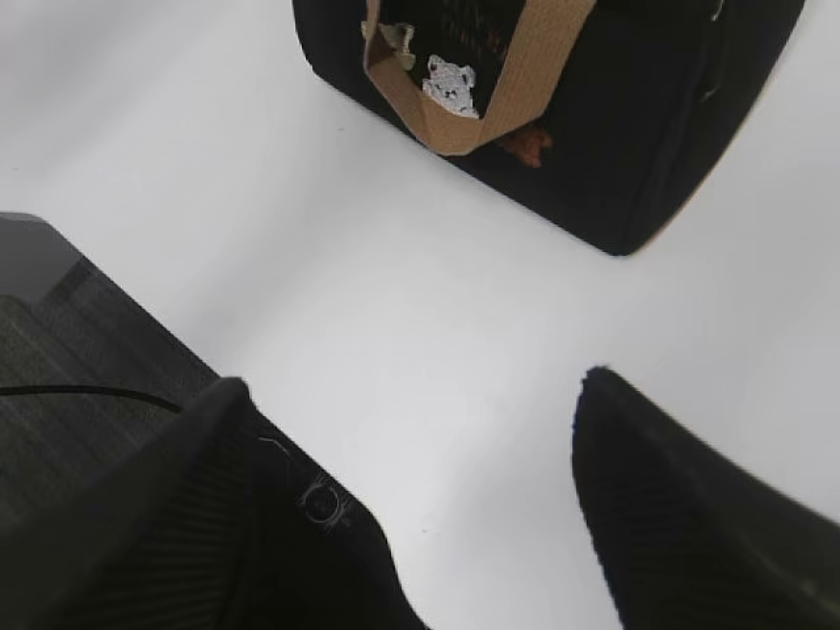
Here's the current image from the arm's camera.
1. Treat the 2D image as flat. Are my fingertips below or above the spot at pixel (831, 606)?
In the 2D image, the fingertips are above the spot at pixel (831, 606).
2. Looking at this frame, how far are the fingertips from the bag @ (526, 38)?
The fingertips are 8.9 inches from the bag @ (526, 38).
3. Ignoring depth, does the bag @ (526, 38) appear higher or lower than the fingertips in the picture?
The bag @ (526, 38) is higher in the picture.
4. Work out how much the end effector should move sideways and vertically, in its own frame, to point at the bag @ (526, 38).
In gripper coordinates, pointing the fingers straight at the bag @ (526, 38) calls for a shift of 2.1 inches right and 2.2 inches up.
